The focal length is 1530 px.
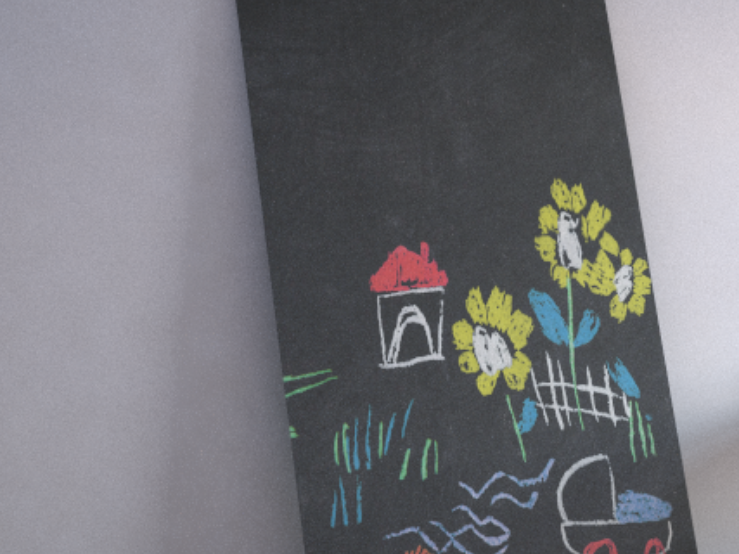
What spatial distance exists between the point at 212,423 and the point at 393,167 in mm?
786

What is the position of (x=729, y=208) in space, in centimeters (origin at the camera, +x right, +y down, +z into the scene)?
(96, -18, 403)

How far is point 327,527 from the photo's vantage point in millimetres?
3701

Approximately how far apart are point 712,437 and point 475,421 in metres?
0.67

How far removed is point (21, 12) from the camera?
12.8 ft

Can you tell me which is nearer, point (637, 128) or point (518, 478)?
point (518, 478)

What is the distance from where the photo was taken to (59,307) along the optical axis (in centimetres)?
386

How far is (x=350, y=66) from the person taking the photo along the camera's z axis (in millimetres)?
3906

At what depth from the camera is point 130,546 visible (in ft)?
12.6

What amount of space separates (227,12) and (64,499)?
4.22 ft

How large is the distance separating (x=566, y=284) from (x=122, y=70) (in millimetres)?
1249

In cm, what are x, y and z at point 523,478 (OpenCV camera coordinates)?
(38, 50, 376)

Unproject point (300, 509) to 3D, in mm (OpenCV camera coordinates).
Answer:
(-164, 558, 3703)

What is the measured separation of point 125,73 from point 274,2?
42 centimetres

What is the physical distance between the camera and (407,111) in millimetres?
3898

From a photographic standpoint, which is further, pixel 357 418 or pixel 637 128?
pixel 637 128

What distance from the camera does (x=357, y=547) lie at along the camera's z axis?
370 cm

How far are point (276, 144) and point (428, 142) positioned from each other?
38cm

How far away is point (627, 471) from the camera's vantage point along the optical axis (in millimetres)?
3777

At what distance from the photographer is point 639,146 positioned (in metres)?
4.02
